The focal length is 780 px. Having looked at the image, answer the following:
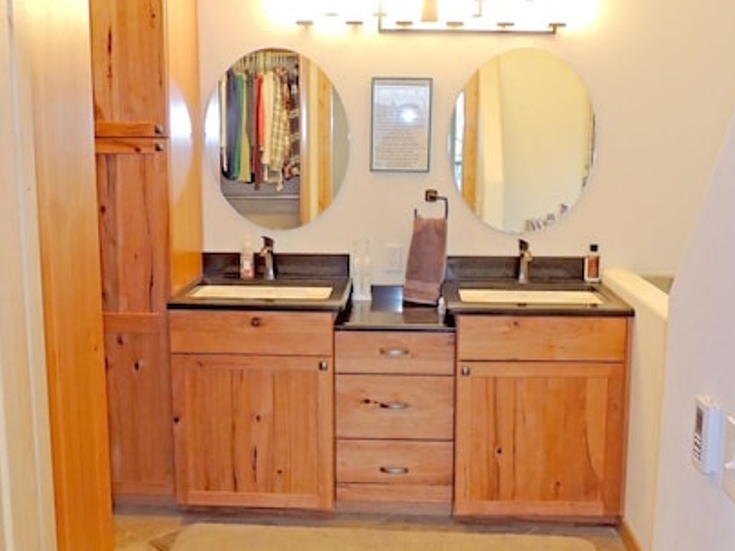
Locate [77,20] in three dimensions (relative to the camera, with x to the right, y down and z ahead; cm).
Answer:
(-46, -40, 124)

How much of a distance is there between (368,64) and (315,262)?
0.89 metres

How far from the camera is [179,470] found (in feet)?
10.2

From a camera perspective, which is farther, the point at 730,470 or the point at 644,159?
the point at 644,159

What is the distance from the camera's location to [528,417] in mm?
2971

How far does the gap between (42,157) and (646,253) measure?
2.86 meters

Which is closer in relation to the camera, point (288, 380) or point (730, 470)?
point (730, 470)

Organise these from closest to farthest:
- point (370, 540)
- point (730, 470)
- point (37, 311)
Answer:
point (37, 311) < point (730, 470) < point (370, 540)

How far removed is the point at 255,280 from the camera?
134 inches

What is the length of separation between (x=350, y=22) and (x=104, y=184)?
1.21 meters

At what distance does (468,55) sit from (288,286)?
1.24 metres

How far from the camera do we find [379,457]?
305 centimetres

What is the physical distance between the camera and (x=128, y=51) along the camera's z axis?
116 inches

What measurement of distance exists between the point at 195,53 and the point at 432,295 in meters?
1.43

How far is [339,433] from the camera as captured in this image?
10.00 feet

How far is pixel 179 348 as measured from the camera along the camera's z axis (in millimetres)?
3019

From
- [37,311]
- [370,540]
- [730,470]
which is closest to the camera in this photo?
[37,311]

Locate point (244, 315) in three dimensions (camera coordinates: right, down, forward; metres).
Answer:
(-0.47, 0.15, 2.98)

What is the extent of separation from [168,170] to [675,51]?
7.01ft

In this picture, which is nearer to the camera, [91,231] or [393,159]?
[91,231]

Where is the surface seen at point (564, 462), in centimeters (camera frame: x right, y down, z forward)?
(75, 71, 300)

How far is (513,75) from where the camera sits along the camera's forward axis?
130 inches

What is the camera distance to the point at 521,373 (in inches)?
116
